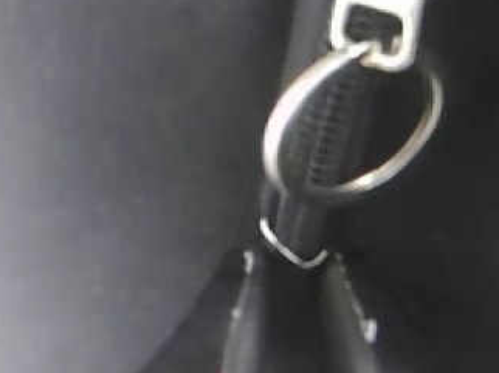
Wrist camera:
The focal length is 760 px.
Relative to the gripper, where exactly is the zipper located at x=315, y=175: left/right, above/below, ahead/behind? Measure in centimeters.
Answer:
right by 0.3 cm, up by 2.7 cm, back by 0.2 cm
